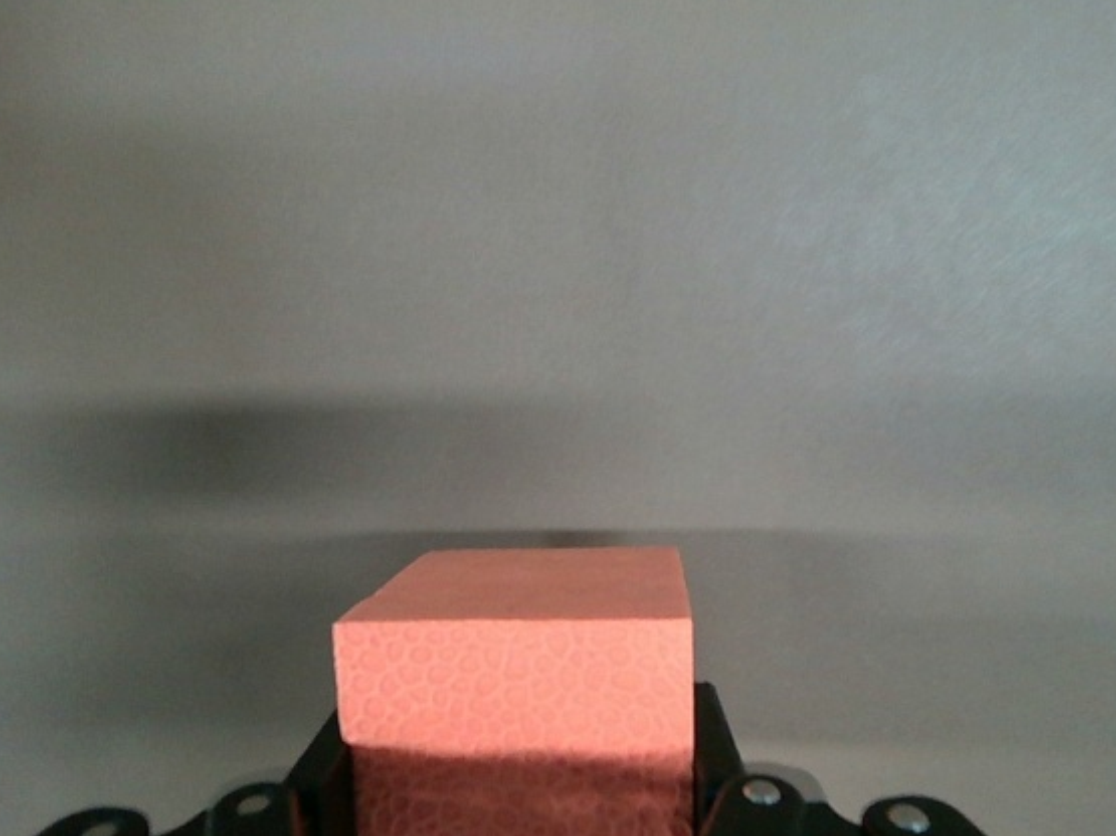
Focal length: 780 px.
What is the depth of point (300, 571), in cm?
23.7
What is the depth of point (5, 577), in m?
0.24
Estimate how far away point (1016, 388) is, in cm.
21.5
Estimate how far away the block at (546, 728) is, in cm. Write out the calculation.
Physical span ≈ 5.9 cm
Edges: (342, 728), (692, 728)
Apparent span = 692 − 342 = 350 px
Depth = focal length × physical span ÷ apparent span = 780 × 5.9 ÷ 350 = 13.1 cm
